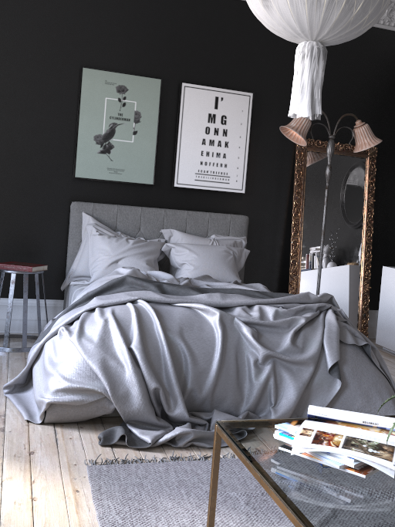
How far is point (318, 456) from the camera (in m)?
2.245
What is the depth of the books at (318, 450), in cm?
227.0
